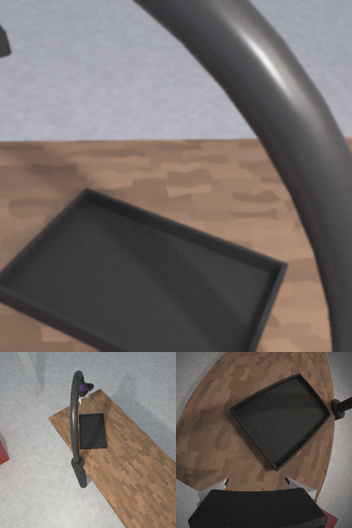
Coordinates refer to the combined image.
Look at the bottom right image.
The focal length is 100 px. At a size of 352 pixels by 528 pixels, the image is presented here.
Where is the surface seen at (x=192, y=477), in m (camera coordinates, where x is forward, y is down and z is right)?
(0.204, 0.104, -0.193)

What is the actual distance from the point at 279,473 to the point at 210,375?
38.5 cm

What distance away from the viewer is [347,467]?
4.616ft

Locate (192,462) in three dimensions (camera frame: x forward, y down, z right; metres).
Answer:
(0.210, 0.062, -0.191)

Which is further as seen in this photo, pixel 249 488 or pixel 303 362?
pixel 303 362

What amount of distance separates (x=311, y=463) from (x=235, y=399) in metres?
0.303

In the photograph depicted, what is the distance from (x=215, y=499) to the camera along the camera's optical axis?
0.043 m

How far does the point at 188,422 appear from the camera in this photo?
0.219 m

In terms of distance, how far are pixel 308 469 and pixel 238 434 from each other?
0.236 meters

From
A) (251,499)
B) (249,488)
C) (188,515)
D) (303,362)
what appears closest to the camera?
(251,499)

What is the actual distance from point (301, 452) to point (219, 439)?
0.236 metres

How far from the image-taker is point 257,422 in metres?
0.258

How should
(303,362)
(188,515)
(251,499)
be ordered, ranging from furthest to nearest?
(188,515)
(303,362)
(251,499)

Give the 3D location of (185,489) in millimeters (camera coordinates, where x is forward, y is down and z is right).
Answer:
(815, 617, -959)

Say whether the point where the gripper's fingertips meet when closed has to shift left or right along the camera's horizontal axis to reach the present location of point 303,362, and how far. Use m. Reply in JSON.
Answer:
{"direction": "right", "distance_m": 0.215}

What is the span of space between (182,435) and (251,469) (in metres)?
0.220

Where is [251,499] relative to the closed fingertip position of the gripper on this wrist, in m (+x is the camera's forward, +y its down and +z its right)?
(-0.078, -0.022, 0.002)

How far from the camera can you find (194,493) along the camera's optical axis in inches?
33.08

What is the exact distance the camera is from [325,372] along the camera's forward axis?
0.381 metres

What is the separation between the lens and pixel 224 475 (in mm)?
226

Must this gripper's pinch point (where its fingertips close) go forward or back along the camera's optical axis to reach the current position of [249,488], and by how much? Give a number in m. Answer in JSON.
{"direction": "forward", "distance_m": 0.111}

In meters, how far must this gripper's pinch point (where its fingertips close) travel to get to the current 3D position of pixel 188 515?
1.540

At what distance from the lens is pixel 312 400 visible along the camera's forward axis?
313 mm

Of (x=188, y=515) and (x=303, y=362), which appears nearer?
(x=303, y=362)

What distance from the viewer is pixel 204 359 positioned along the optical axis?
41.27 inches

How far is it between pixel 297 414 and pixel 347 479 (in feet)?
7.055
